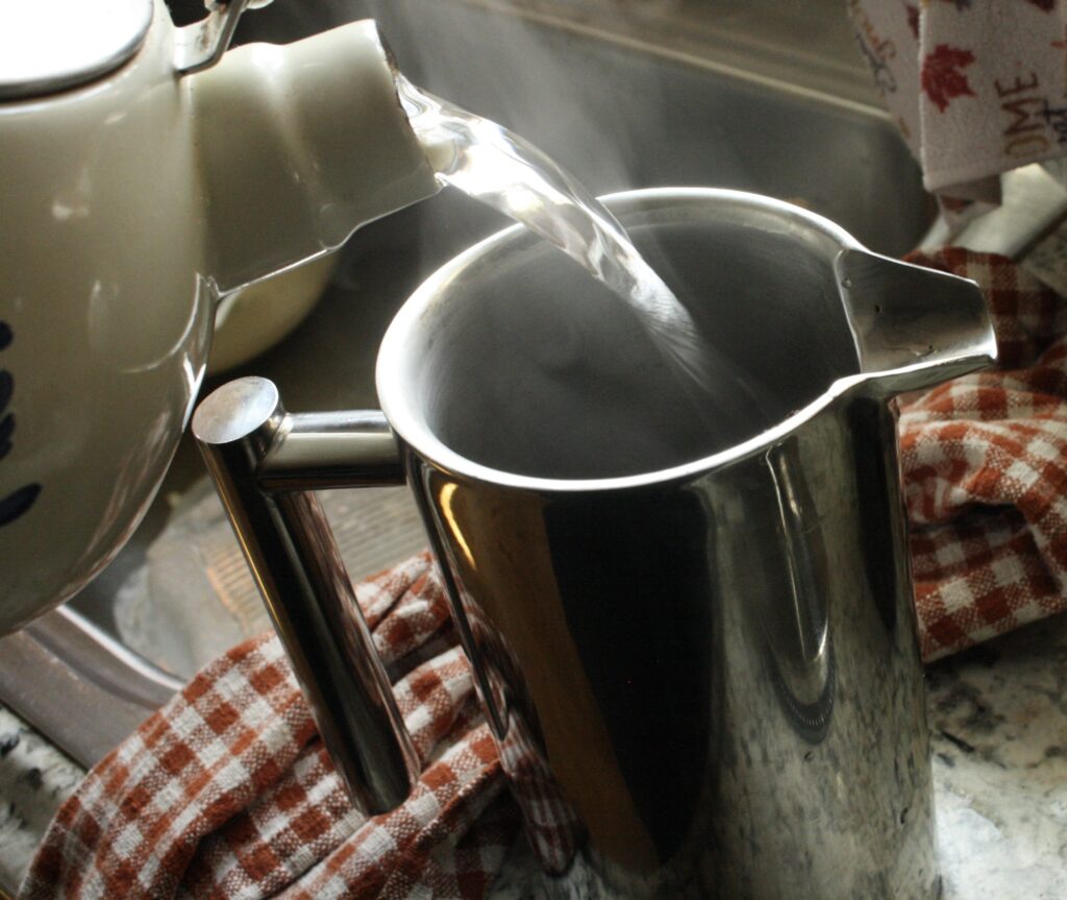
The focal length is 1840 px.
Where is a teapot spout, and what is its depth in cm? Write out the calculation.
Location: (301, 150)
Endpoints: (212, 276), (378, 33)
Size in pixels = sqrt((378 - 212)**2 + (276 - 33)**2) = 294 px
True size ~ 6.5 cm
Depth = focal length * true size / size in pixels = 1840 * 6.5 / 294 = 40.7 cm
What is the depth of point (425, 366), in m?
0.453
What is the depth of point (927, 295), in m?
0.423
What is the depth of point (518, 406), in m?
0.504
